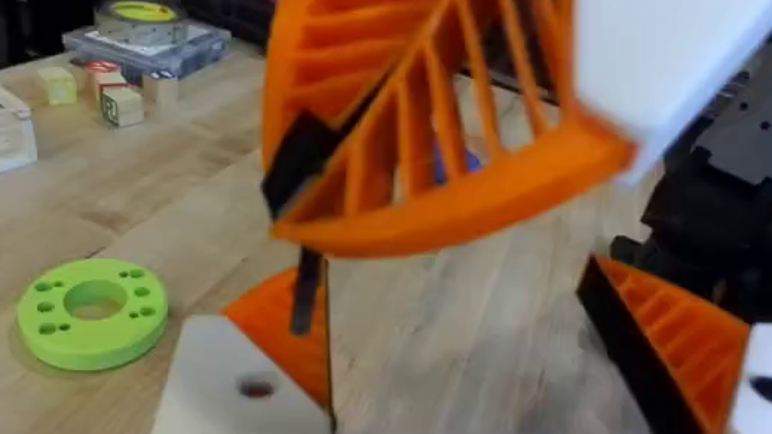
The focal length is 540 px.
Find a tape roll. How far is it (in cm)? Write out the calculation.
Position in the image: (141, 21)
Endpoints: (97, 21), (181, 21)
Span in pixels = 181 − 97 = 84 px
Physical span ≈ 10.2 cm
Depth = focal length × physical span ÷ span in pixels = 540 × 10.2 ÷ 84 = 65.6 cm
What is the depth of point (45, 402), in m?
0.305
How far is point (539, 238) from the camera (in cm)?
55.1
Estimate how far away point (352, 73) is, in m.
0.128
